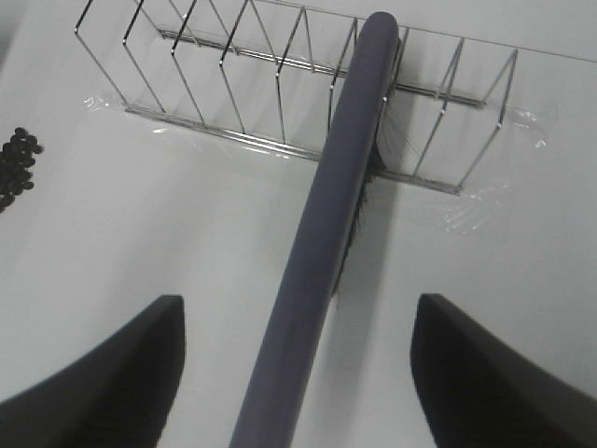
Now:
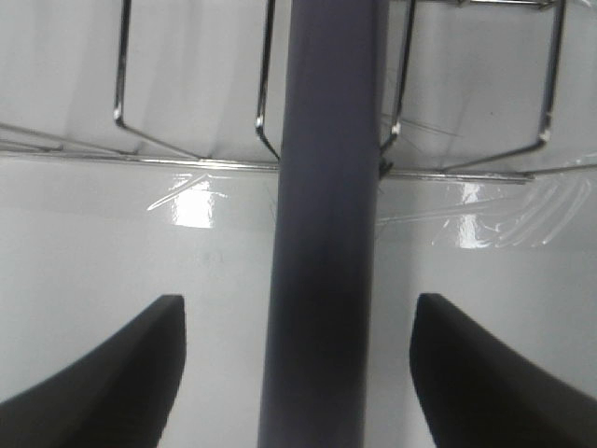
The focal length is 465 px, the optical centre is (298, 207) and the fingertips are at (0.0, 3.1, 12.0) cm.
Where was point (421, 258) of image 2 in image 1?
[395, 228]
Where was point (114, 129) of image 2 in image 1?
[239, 123]
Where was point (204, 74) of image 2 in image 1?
[295, 104]
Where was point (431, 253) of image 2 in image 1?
[402, 227]
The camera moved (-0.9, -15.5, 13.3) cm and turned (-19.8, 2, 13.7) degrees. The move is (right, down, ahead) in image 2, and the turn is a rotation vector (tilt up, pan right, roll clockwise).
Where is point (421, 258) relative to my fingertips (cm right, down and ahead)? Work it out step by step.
In image 1: (395, 228)
Lens distortion: small
Corrected for the turn = (395, 228) rotated by (19.8, -2, -13.7) degrees = (365, 41)
Shift in y = 41 - 258 = -217 px
Pixels from centre = 41 - 207 = -166 px
Depth = (focal length · move down - pixels from centre · move ahead) / shift = (465 · (-15.5) - (-166) · 13.3) / (-217) = (-7207.5 - (-2207.8)) / (-217) = -4999.7 / (-217) = 23.0 cm
Right of the camera = (x - centre x) · depth / focal length = (421 - 298) · 23.0 / 465 = 6.1 cm
Down from the camera = (y - centre y) · depth / focal length = (258 - 207) · 23.0 / 465 = 2.5 cm
Offset = (right, down, depth) - fingertips = (6.1, 2.5, 23.0) - (0.0, 3.1, 12.0) = (6.1, -0.6, 11.0) cm
Would the fingertips close on that exact spot? no
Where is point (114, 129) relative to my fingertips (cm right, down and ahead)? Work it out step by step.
In image 1: (239, 123)
Lens distortion: small
Corrected for the turn = (239, 123) rotated by (19.8, -2, -13.7) degrees = (172, -39)
Shift in y = -39 - 129 = -168 px
Pixels from centre = -39 - 207 = -246 px
Depth = (focal length · move down - pixels from centre · move ahead) / shift = (465 · (-15.5) - (-246) · 13.3) / (-168) = (-7207.5 - (-3271.8)) / (-168) = -3935.7 / (-168) = 23.4 cm
Right of the camera = (x - centre x) · depth / focal length = (114 - 298) · 23.4 / 465 = -9.3 cm
Down from the camera = (y - centre y) · depth / focal length = (129 - 207) · 23.4 / 465 = -3.9 cm
Offset = (right, down, depth) - fingertips = (-9.3, -3.9, 23.4) - (0.0, 3.1, 12.0) = (-9.3, -7.0, 11.4) cm
Would the fingertips close on that exact spot? no
